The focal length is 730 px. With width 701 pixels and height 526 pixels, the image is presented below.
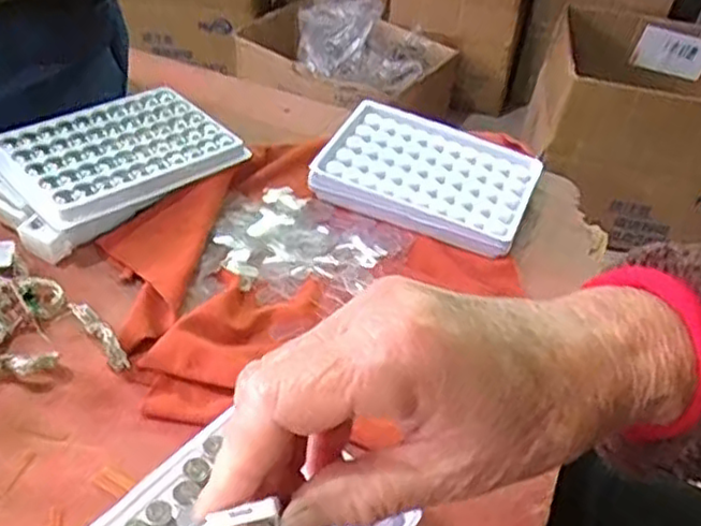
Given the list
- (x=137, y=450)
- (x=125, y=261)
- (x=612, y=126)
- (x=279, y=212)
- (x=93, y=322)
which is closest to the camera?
(x=137, y=450)

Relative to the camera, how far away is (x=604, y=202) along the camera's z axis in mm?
1235

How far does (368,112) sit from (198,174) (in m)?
0.138

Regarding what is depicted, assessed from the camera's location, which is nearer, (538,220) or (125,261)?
(125,261)

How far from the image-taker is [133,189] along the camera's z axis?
411 millimetres

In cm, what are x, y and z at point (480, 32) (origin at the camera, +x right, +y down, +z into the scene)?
(27.2, -48.3, 154.6)

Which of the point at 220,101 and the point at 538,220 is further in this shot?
the point at 220,101

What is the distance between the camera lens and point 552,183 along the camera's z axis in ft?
1.692

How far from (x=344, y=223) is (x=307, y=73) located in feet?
3.394

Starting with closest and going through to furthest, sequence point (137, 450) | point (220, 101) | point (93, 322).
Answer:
point (137, 450)
point (93, 322)
point (220, 101)

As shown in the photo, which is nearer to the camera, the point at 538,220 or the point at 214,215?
the point at 214,215

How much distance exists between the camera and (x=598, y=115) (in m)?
1.141

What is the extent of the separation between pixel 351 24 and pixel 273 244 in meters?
1.109

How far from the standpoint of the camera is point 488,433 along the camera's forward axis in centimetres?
21.0

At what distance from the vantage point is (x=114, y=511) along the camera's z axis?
0.285 metres

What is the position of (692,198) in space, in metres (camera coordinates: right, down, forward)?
(0.556, -0.106, 1.207)

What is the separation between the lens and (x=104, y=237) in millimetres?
410

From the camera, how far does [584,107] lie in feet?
3.723

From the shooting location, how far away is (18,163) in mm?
410

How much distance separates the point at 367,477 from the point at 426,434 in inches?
0.84

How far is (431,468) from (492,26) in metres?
1.447

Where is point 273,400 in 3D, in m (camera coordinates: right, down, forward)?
(-0.021, 0.038, 0.202)

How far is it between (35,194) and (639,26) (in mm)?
1191
